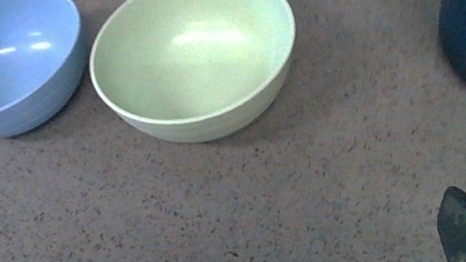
Prompt: Which side of centre would the blue bowl at (4,66) appear on in a copy of this photo wrongly mirrored left-to-right once, right or left?
Response: right

Prompt: To look directly at the blue bowl at (4,66), should a person facing the camera head-on turn left or right?
Response: right

